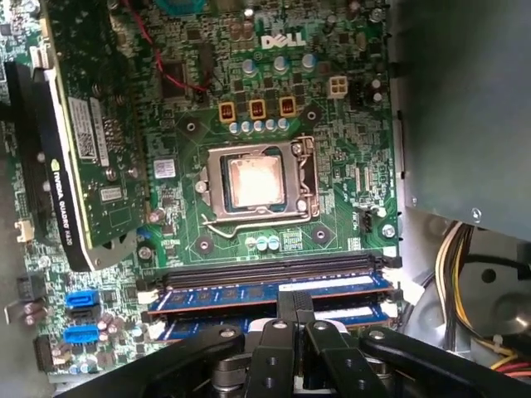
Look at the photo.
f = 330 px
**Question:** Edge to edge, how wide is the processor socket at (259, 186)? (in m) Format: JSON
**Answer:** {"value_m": 0.051}

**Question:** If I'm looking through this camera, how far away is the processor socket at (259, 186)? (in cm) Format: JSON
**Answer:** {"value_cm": 20.2}

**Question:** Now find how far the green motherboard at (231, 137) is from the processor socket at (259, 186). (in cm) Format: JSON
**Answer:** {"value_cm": 3.5}

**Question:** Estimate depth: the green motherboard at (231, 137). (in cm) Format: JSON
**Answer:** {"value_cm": 20.3}

